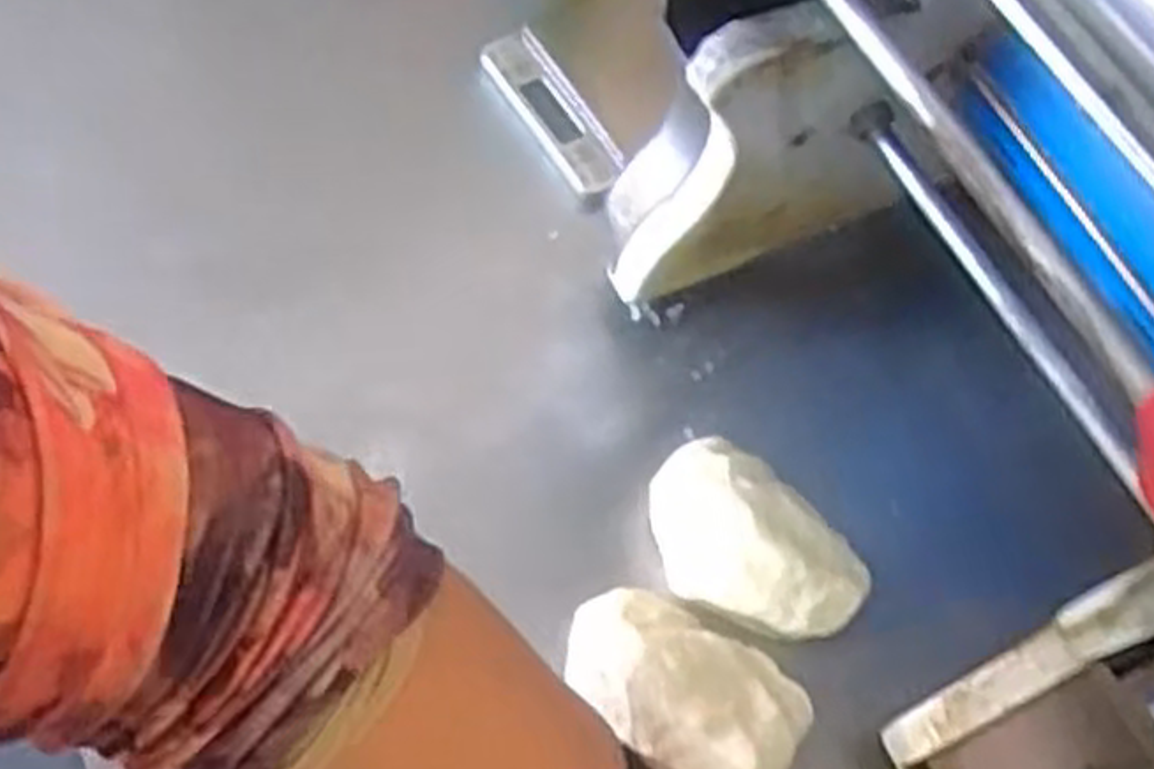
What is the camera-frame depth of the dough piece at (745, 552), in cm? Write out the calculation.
Edge pixels: (657, 469), (836, 635)
Physical span across the line of sight ≈ 9.9 cm
Apparent span = sqrt((836 - 657)^2 + (635 - 469)^2) = 244 px
Focal length ≈ 1310 px
Depth = focal length * physical span / apparent span = 1310 * 9.9 / 244 = 53.2 cm
